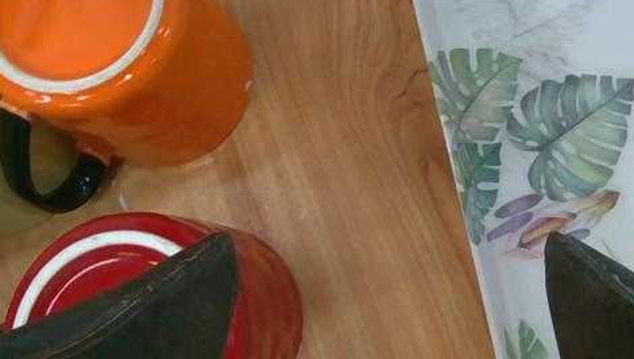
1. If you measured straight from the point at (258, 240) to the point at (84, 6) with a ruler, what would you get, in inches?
Close to 4.7 inches.
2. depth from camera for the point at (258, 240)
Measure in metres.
I'd say 0.275 metres.
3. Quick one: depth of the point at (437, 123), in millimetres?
The camera is 276 millimetres from the point at (437, 123).
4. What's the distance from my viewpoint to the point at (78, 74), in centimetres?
It's 21.3 centimetres away.
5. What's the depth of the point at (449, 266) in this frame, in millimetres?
Looks like 263 millimetres.
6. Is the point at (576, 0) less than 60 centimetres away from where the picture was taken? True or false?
true
